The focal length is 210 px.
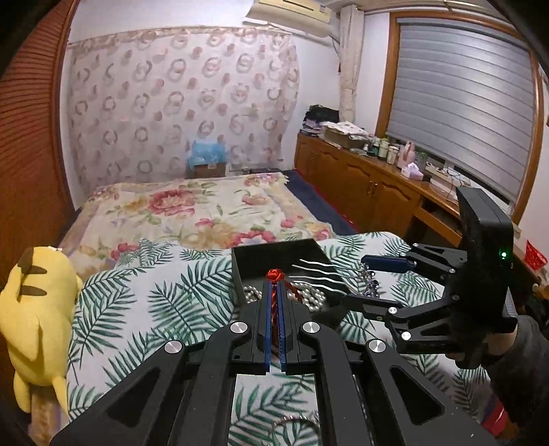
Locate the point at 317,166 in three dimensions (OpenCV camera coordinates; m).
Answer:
(0.431, -0.662, 1.966)

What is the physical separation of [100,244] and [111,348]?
69.5 centimetres

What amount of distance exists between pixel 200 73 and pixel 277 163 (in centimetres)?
124.4

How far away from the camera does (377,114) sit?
1617 millimetres

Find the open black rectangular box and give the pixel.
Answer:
(240, 270)

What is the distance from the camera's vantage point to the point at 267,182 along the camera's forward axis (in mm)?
1369

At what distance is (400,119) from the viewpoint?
1.460 m

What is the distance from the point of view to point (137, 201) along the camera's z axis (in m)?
0.983

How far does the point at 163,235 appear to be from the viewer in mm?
796

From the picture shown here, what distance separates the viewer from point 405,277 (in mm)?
355

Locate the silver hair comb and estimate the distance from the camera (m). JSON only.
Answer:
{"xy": [318, 270], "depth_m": 0.302}

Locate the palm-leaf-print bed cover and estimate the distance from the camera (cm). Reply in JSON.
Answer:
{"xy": [144, 308], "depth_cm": 23.8}

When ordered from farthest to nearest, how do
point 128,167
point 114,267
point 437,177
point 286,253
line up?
point 128,167 → point 437,177 → point 114,267 → point 286,253

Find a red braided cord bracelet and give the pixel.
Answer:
(273, 297)

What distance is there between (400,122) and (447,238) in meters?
1.174

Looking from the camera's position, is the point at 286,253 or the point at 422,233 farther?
the point at 422,233

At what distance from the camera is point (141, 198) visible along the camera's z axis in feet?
3.341

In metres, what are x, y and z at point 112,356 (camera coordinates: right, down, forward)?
(-0.199, 0.151, 0.168)

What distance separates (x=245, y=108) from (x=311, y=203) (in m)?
1.277

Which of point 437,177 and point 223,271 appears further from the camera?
point 437,177

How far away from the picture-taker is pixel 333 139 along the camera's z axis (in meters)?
1.731
